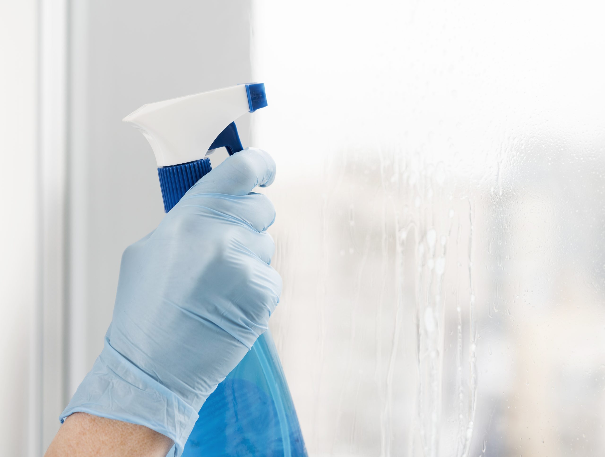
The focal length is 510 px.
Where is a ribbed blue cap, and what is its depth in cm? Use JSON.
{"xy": [180, 180], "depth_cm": 29.3}
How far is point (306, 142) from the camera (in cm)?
39.3
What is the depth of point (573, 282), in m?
0.348
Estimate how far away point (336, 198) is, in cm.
39.2
